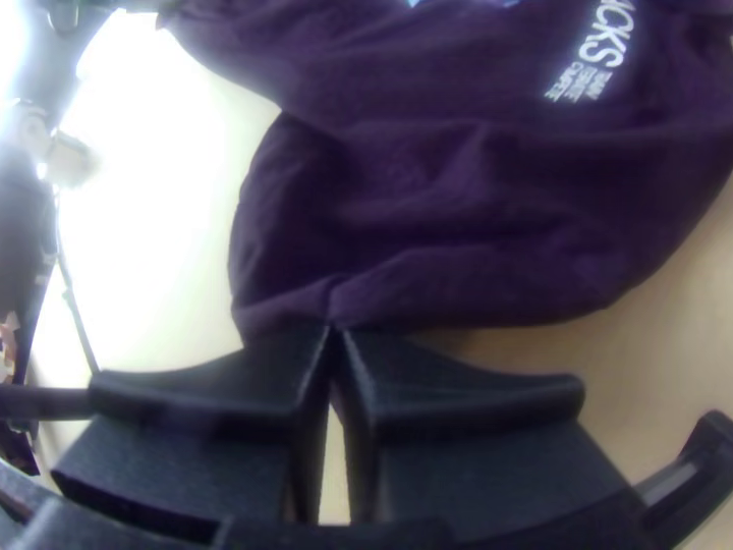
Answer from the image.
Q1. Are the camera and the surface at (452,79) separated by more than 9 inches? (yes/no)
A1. no

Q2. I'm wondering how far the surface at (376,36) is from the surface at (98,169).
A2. about 35.7 centimetres

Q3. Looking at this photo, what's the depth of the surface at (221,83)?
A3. about 25.1 centimetres

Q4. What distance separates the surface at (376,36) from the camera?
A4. about 18.3 centimetres

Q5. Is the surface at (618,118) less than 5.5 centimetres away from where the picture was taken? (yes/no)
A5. no

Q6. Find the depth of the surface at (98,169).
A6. about 31.5 centimetres

